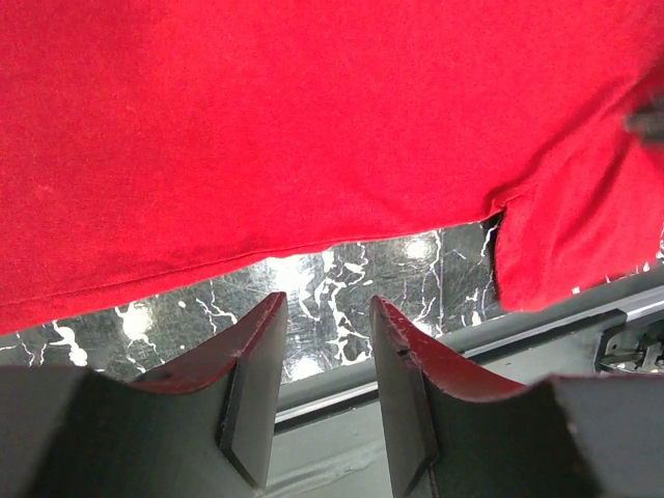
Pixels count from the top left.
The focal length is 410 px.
How far from the camera would you say the spot at pixel <463, 80> is?
A. 57 mm
B. 117 mm
C. 492 mm
D. 240 mm
=> D
Along the camera's viewing axis, how much farther is the spot at pixel <452, 187> than the spot at pixel <241, 191>?
A. 46 mm
B. 182 mm
C. 362 mm
D. 91 mm
=> A
Identify whichever of the spot at pixel <1, 254> and the spot at pixel <492, 98> lies farther from the camera.
A. the spot at pixel <1, 254>
B. the spot at pixel <492, 98>
=> B
Who's farther from the camera here, the spot at pixel <270, 137> or the spot at pixel <581, 122>?
A. the spot at pixel <581, 122>
B. the spot at pixel <270, 137>
=> A
dist the spot at pixel <492, 98> to the spot at pixel <581, 122>?
A. 40 mm
B. 82 mm
C. 19 mm
=> B
How far from the spot at pixel <1, 254> is the spot at pixel <463, 80>?
A. 182 mm
B. 266 mm
=> B
what's the real distance the spot at pixel <270, 137> to the spot at pixel <241, 191>
A. 17 mm
B. 132 mm
C. 67 mm
D. 34 mm
=> D
